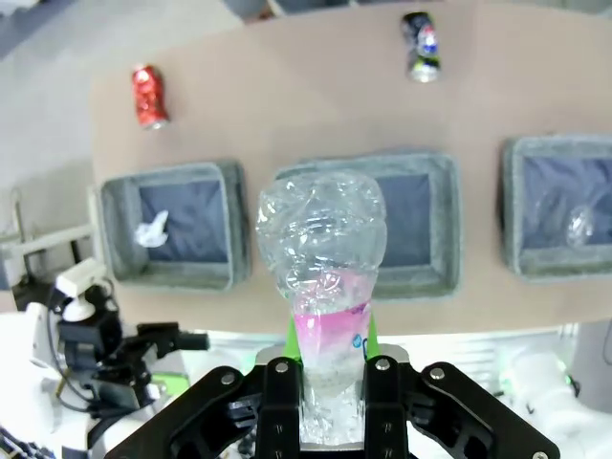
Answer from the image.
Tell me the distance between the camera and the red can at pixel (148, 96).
The depth of the red can at pixel (148, 96) is 59.6 cm.
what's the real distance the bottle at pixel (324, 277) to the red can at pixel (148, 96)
The distance of the bottle at pixel (324, 277) from the red can at pixel (148, 96) is about 63.7 cm.
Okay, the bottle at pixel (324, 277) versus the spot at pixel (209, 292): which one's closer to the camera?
Checking the bottle at pixel (324, 277) against the spot at pixel (209, 292), the one with less depth is the bottle at pixel (324, 277).
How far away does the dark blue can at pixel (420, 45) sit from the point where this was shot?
The dark blue can at pixel (420, 45) lies at roughly 46.8 cm from the camera.
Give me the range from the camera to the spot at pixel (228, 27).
The distance from the camera to the spot at pixel (228, 27) comes out to 145.1 cm.
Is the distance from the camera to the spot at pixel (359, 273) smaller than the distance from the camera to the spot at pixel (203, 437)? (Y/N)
N
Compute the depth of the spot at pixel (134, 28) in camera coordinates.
Seen from the camera, the spot at pixel (134, 28) lies at a depth of 158.6 cm.
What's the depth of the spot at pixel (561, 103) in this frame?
In camera coordinates, the spot at pixel (561, 103) has a depth of 45.8 cm.
